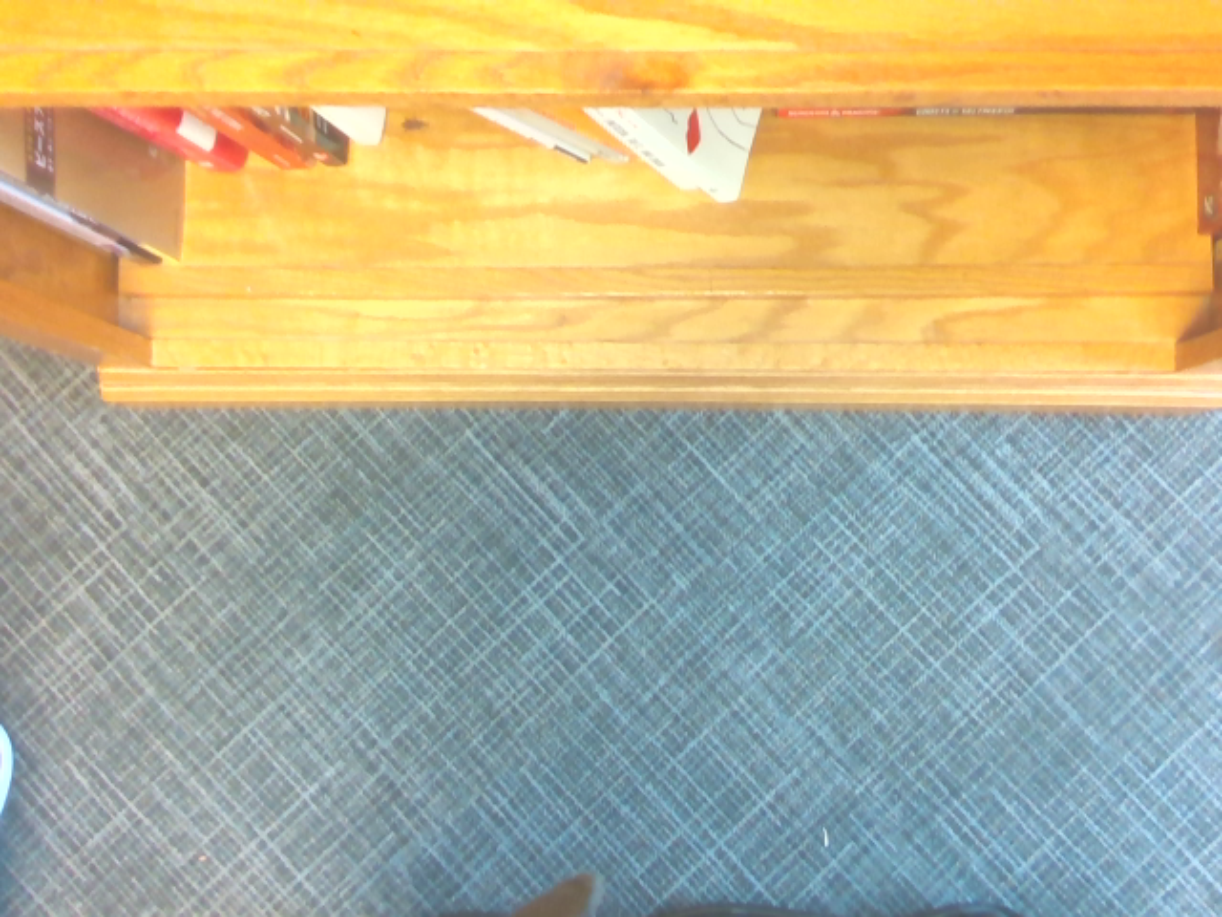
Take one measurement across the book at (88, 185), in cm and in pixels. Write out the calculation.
Physical size: about 7.4 cm
Endpoints: (66, 231), (116, 128)
Size in pixels = sqrt((116 - 66)^2 + (231 - 128)^2) = 114 px
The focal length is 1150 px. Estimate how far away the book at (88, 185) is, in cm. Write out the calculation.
Depth = focal length * physical size / size in pixels = 1150 * 7.4 / 114 = 74.6 cm
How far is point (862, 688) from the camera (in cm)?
89.6
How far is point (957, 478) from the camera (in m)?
0.903
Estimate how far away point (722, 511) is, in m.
0.906
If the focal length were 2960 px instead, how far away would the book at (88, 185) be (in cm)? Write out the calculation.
Depth = focal length * physical size / size in pixels = 2960 * 7.4 / 114 = 192.1 cm
